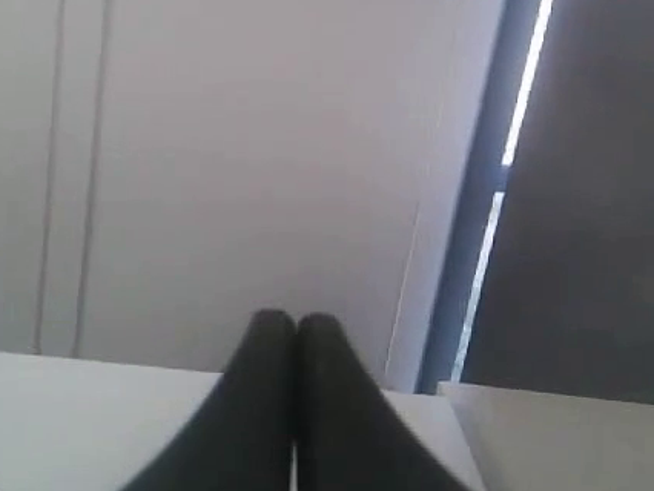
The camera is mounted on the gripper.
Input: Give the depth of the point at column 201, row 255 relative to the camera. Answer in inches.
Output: 50.4
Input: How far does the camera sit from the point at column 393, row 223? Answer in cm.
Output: 128.3
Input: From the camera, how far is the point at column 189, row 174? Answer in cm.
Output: 122.6
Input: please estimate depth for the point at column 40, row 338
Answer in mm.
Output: 1316
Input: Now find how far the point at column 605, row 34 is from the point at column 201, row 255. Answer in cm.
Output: 72.0
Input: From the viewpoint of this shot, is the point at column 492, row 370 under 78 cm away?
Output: nope
